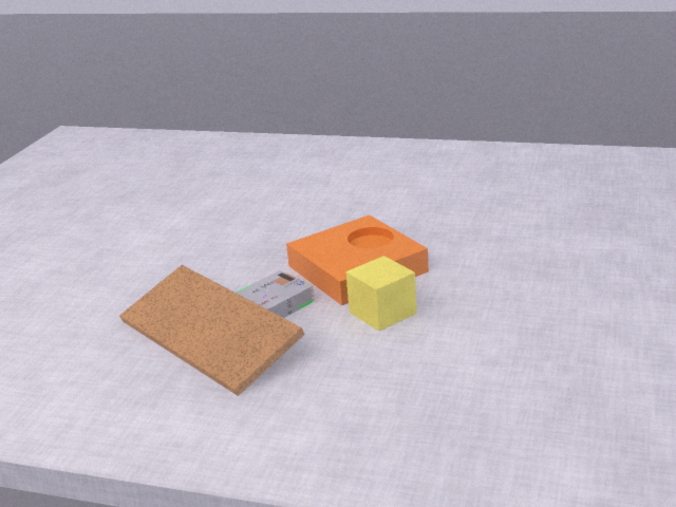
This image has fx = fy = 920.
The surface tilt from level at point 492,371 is 0°.
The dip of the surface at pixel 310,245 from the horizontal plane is 0°.
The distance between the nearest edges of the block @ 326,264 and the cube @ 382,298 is 1.2 centimeters.
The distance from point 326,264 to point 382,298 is 9.2 centimeters.
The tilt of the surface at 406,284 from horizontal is 90°.
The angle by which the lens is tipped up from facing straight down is 62°.
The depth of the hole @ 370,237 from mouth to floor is 0.9 centimeters.
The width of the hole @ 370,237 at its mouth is 4.6 centimeters.
